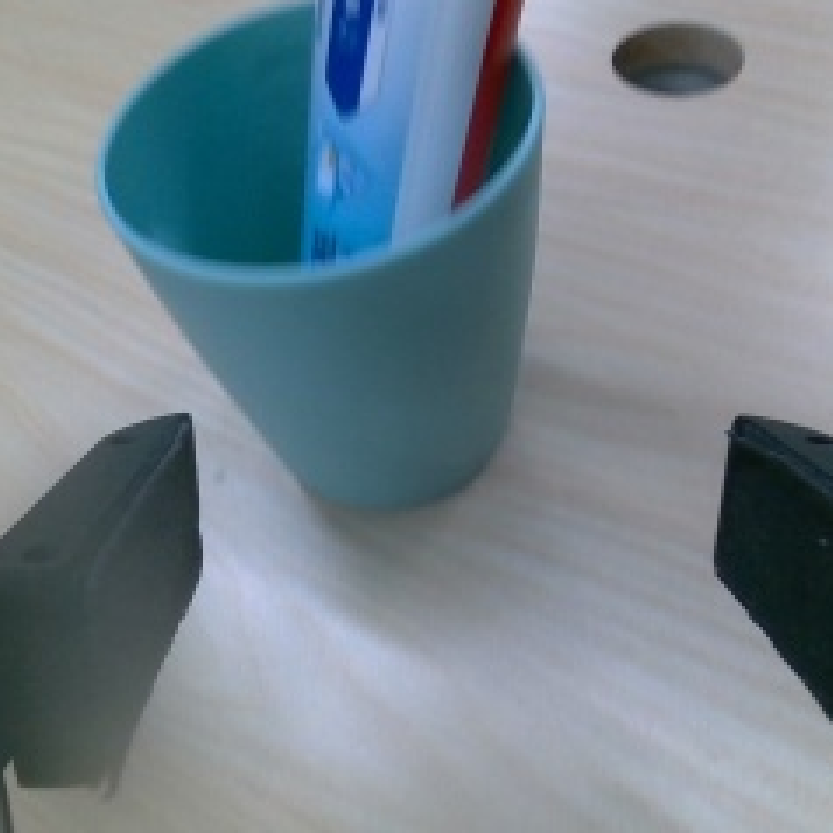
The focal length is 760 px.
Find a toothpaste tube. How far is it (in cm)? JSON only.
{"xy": [414, 50], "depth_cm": 13.5}
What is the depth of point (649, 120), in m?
0.282
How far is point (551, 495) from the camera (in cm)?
20.5
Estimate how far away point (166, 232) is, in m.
0.168
